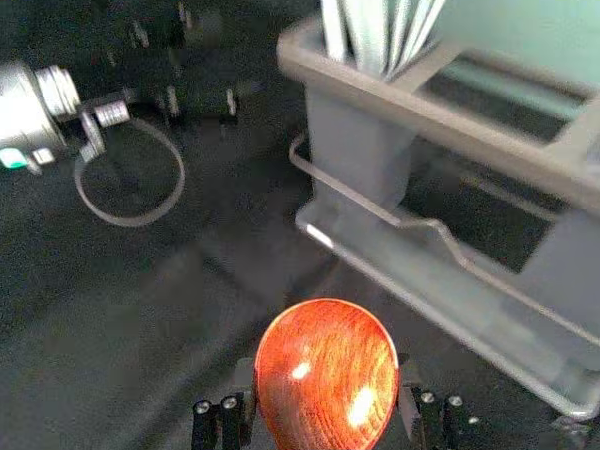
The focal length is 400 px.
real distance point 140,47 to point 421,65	22 centimeters
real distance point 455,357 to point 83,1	72 centimeters
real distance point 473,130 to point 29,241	37 centimeters
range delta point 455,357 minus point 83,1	-34 centimeters
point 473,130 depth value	16 centimeters
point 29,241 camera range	35 centimeters
